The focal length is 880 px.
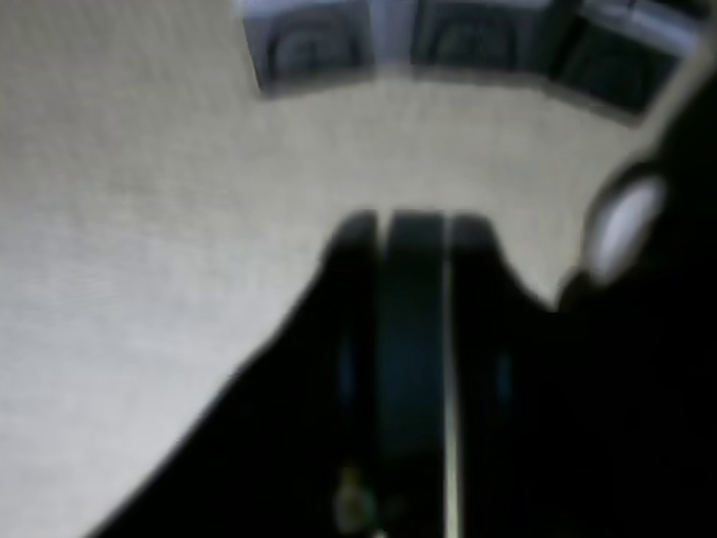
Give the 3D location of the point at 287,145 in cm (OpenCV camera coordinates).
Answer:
(-5.6, -10.1, 75.2)

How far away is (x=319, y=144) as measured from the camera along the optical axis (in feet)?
2.477

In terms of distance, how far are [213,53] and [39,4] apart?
0.410 ft

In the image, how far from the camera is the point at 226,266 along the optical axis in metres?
0.802

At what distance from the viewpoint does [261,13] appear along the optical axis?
0.658m

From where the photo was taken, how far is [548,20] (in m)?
0.690

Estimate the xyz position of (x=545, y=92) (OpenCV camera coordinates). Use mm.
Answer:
(161, -149, 750)

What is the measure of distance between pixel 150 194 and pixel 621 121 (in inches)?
16.14

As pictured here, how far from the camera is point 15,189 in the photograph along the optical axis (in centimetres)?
74.2

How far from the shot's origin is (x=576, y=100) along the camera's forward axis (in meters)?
0.745

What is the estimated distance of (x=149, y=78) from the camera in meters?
0.709

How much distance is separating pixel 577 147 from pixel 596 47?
0.108 meters

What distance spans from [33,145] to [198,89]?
0.137 metres

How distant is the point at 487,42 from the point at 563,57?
6.5cm

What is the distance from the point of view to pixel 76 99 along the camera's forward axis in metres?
0.711

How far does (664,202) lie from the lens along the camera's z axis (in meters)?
0.797

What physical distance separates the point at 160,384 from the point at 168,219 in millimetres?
177

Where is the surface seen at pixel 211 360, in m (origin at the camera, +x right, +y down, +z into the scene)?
(-0.136, 0.088, 0.852)
